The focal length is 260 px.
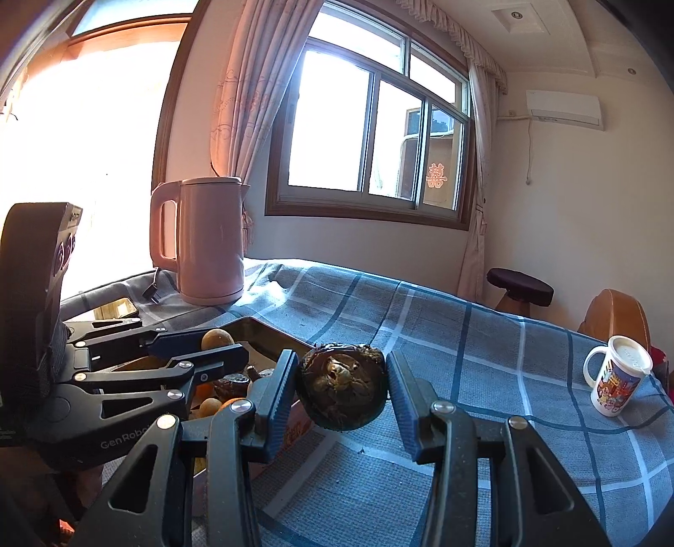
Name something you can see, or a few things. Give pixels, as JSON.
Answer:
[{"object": "mug", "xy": [615, 383]}]

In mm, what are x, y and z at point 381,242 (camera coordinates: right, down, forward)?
(264, -305, 1635)

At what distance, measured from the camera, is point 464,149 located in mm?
1877

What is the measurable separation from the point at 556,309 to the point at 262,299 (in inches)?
96.58

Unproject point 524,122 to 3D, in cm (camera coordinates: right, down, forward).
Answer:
(179.3, -163.1, 162.2)

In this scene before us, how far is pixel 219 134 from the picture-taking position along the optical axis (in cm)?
85.3

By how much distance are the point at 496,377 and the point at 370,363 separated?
30.1 cm

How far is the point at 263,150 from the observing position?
1039mm

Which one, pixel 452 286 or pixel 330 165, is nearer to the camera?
pixel 330 165

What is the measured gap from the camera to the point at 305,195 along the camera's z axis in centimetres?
129.9

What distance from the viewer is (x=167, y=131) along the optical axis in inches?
29.90

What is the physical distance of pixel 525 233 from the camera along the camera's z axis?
1.92m

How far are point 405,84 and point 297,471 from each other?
2054mm

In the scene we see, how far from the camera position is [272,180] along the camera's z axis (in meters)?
1.13

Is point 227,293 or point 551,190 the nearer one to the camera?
point 227,293

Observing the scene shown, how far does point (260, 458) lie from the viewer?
64 mm

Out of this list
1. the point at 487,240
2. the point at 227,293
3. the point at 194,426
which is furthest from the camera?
the point at 487,240

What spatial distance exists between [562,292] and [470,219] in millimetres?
1123
